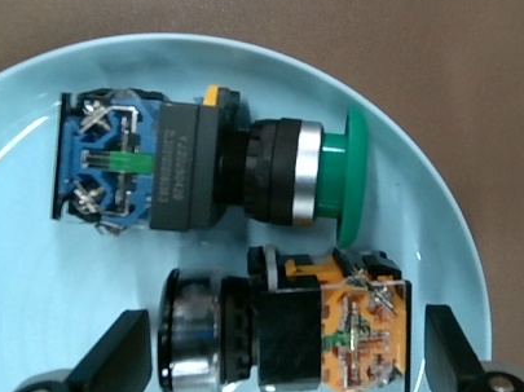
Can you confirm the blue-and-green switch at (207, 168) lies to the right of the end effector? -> no
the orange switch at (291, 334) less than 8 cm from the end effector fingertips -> yes
